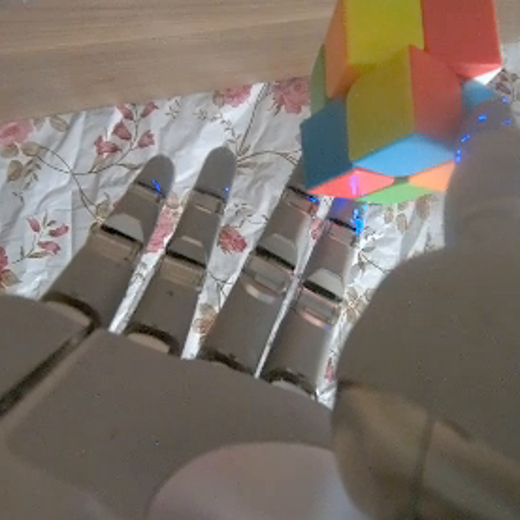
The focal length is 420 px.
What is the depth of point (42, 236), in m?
0.523
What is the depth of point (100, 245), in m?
0.131
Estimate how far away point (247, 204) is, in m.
0.573
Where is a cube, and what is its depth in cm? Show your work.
Pixel: (404, 98)
Edges: (347, 112), (460, 112)
Size in the image = 460 - 347 = 113 px
True size ~ 3.1 cm
Depth = focal length * true size / size in the image = 420 * 3.1 / 113 = 11.5 cm
